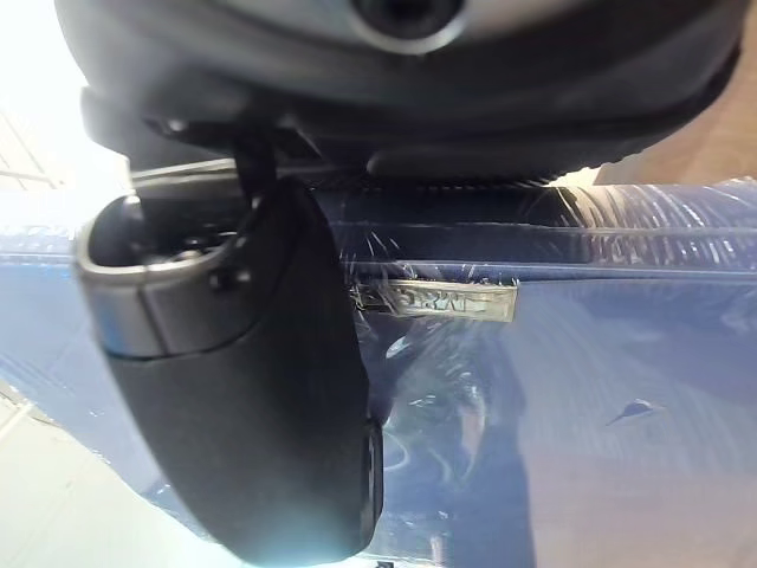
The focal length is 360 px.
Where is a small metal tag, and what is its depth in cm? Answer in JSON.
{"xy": [485, 302], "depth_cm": 8.3}
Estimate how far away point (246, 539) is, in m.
0.074
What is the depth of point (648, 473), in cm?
10.9
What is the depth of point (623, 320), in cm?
7.6
